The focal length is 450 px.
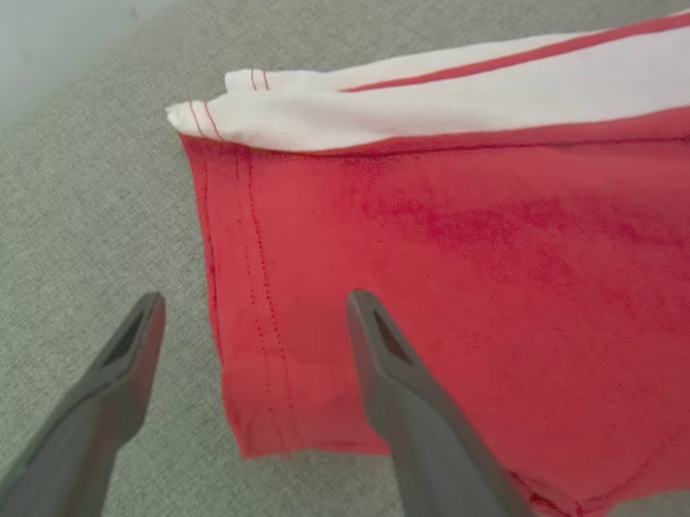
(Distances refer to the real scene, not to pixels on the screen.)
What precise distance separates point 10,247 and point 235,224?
98 mm

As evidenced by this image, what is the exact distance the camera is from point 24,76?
0.976ft

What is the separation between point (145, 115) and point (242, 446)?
0.152 metres

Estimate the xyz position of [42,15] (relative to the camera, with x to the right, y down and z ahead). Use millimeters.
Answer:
(-212, -175, 286)

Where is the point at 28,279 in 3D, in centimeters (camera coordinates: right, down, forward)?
(-12.4, 0.7, 15.4)

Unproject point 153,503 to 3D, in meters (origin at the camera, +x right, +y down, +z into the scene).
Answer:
(-0.058, 0.077, 0.124)

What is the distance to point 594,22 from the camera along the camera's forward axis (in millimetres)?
220

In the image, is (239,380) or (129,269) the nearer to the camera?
(239,380)

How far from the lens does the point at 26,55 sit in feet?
0.957

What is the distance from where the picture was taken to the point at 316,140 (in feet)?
0.547

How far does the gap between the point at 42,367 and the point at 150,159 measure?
0.096 meters

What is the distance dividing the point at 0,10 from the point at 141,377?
32.3 centimetres

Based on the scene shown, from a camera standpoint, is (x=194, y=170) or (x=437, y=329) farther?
(x=194, y=170)

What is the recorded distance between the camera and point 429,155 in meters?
0.170

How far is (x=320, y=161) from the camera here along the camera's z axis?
0.170 m

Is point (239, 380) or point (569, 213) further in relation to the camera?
point (569, 213)

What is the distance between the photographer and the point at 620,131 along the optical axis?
168mm

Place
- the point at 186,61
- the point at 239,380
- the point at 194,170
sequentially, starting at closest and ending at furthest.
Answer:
1. the point at 239,380
2. the point at 194,170
3. the point at 186,61

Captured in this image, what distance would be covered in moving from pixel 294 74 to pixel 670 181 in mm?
136

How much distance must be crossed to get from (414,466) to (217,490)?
83 mm

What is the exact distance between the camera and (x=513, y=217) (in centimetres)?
16.3

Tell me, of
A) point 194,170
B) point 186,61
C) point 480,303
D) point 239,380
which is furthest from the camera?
point 186,61

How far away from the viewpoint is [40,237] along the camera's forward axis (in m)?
0.162
